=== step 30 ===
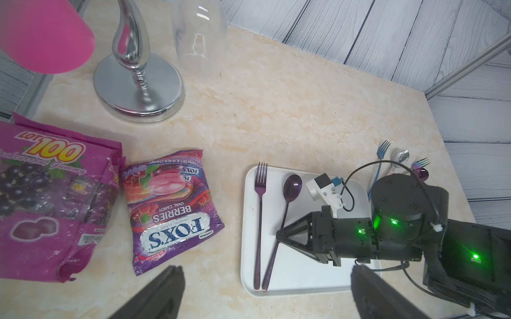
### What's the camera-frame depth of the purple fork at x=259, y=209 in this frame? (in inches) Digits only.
13.2

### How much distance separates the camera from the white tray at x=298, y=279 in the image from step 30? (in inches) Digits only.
12.7

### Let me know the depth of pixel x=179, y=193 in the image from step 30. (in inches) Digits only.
11.2

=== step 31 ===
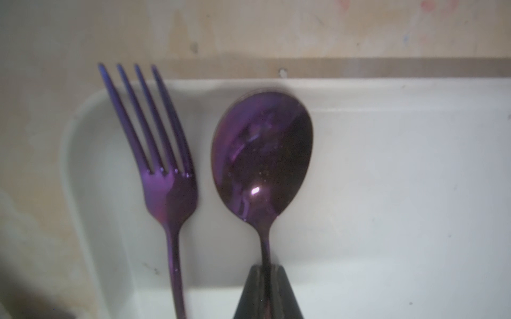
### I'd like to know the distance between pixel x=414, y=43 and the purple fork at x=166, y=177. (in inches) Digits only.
4.5

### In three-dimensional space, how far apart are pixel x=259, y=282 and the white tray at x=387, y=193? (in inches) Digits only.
2.8

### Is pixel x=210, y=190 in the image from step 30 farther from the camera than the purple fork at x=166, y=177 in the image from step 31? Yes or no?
yes

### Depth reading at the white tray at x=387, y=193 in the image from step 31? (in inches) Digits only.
3.3

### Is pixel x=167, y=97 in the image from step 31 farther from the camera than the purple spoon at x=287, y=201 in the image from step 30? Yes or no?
no

